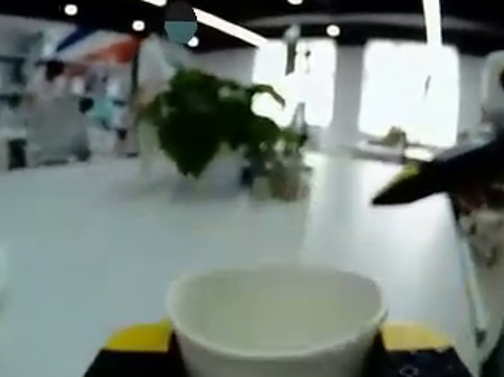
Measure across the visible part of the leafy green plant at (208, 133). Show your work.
Real span: about 23.4 cm
Endpoints: (199, 175), (221, 78)
Span in pixels = sqrt((221 - 199)^2 + (175 - 78)^2) = 99 px
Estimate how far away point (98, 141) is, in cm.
255.2
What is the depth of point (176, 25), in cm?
155.4
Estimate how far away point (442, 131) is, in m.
4.85
